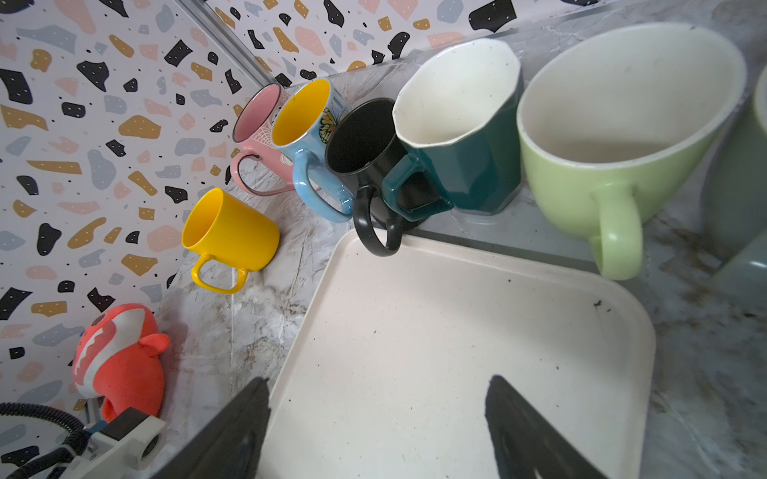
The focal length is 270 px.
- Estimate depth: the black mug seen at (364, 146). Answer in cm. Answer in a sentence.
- The camera is 28.1cm from the black mug seen at (364, 146).
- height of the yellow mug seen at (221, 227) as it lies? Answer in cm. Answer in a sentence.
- It stands 9.8cm high.
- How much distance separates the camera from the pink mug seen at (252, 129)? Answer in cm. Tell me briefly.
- Roughly 36.5cm from the viewpoint.
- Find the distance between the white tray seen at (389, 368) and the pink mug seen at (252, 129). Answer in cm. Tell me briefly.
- 33.0cm or so.
